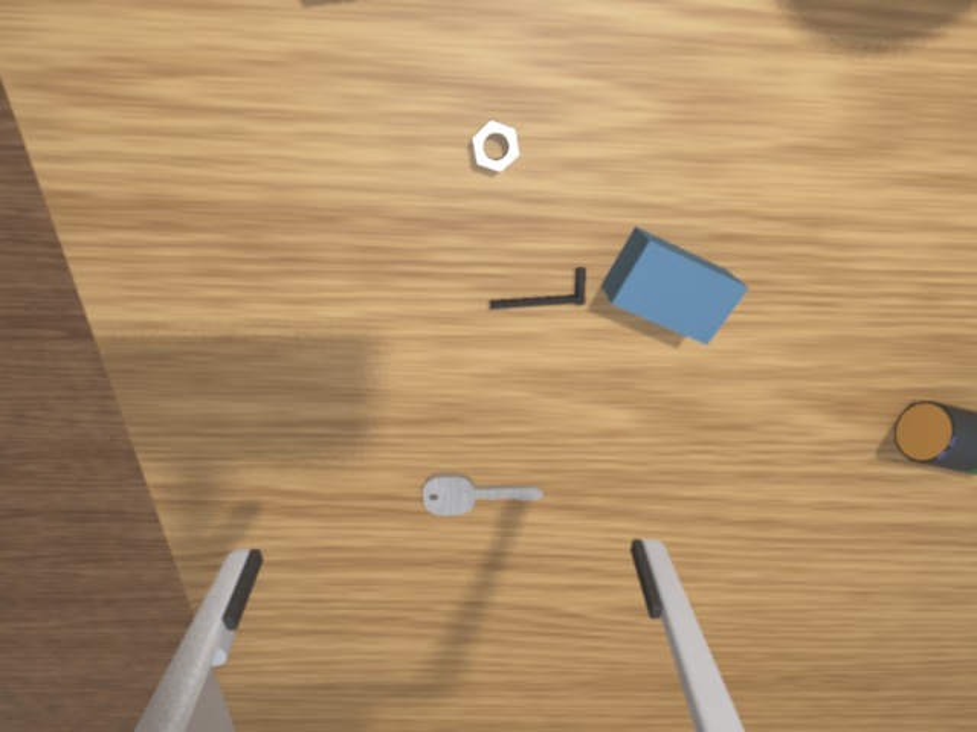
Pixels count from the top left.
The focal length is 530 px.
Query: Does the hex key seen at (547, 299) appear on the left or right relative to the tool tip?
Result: right
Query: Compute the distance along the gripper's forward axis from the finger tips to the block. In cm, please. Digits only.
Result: 7.2
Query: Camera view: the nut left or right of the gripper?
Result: right
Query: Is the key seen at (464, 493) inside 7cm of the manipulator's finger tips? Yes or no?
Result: no
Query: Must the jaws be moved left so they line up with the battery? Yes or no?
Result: no
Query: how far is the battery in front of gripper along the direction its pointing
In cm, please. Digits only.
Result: 6.6
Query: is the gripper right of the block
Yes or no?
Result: no
